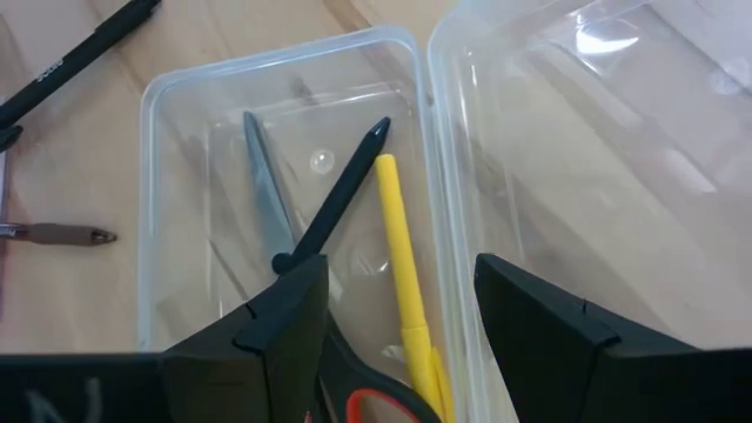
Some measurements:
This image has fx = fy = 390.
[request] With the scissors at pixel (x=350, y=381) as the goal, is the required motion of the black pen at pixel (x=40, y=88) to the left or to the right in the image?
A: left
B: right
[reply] B
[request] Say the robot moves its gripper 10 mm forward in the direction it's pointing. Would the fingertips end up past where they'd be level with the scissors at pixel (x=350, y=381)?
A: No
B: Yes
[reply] A
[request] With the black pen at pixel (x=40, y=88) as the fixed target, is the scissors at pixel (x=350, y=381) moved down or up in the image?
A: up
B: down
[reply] A
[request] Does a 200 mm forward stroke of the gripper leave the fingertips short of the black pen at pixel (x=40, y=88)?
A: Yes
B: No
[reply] B
